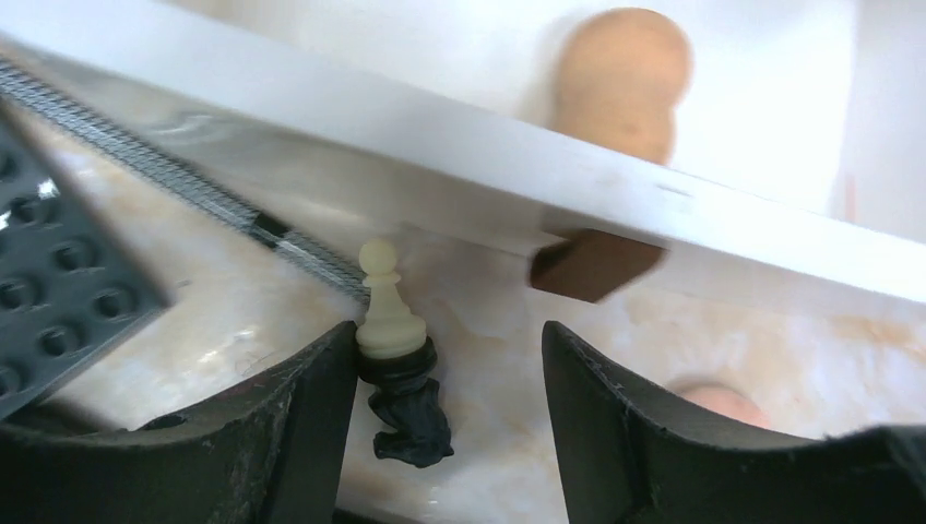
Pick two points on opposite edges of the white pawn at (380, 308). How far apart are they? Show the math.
Actual size ≈ 3.3 cm
Opposite edges: (359, 255), (400, 356)
Apparent size = √((400 - 359)² + (356 - 255)²) = 109 px
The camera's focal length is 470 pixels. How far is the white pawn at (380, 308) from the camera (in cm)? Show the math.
Distance = focal length × actual size / apparent size = 470 × 3.3 / 109 = 14.2 cm
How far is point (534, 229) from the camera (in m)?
0.115
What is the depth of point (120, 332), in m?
0.131
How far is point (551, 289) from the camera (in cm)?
13.1
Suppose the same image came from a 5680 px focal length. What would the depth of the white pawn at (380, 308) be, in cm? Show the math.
Distance = focal length × actual size / apparent size = 5680 × 3.3 / 109 = 172.0 cm
